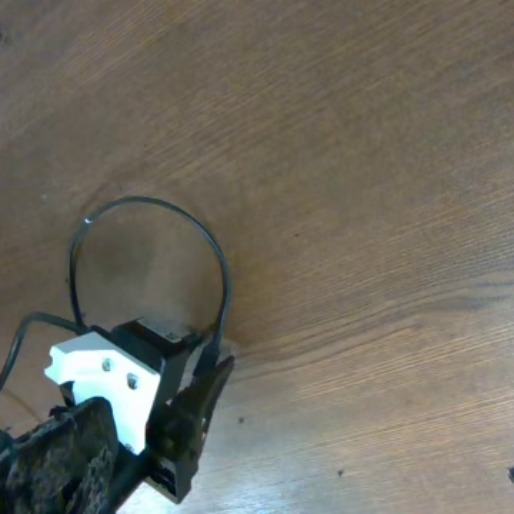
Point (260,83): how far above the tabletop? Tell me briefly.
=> Relative to the tabletop, the height of point (260,83) is 0.0 centimetres.
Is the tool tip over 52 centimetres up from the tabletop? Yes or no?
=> No
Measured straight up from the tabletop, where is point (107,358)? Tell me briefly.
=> Relative to the tabletop, the height of point (107,358) is 12.7 centimetres.
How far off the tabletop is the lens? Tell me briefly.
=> The camera is 32.5 centimetres above the tabletop.
